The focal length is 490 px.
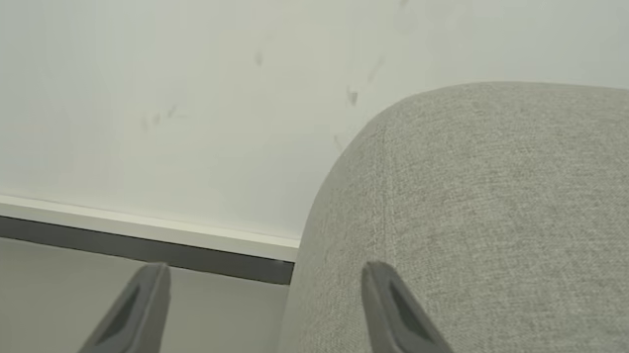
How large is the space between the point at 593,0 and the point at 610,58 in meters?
0.050

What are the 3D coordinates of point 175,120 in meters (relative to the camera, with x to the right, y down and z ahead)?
(-0.130, -0.052, 0.455)

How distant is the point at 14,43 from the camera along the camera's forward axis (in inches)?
16.90

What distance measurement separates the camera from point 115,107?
45.2 centimetres

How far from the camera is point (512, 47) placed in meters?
0.411

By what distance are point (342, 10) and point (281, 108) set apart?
0.094m

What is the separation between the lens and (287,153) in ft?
1.529

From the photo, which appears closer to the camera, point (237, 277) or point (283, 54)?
point (283, 54)

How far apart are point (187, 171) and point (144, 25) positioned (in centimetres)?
13.6

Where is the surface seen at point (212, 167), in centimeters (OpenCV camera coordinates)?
(-10.1, -0.8, 47.6)

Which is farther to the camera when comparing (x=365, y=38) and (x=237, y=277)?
(x=237, y=277)

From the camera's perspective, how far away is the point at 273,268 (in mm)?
524

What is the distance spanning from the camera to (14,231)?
51.8cm

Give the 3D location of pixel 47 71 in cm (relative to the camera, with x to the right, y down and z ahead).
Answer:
(-24.3, -9.5, 44.0)

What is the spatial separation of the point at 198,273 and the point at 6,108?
0.820ft

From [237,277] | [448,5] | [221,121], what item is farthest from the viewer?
[237,277]

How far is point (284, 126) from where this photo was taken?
45.3 cm

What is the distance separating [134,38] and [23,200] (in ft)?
0.759

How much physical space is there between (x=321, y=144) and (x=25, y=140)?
0.967ft

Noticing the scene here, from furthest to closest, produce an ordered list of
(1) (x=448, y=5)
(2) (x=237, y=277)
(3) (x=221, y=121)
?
(2) (x=237, y=277), (3) (x=221, y=121), (1) (x=448, y=5)

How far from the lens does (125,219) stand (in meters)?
0.506

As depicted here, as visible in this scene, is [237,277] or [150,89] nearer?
[150,89]

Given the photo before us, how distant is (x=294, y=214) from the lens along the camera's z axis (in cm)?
50.3
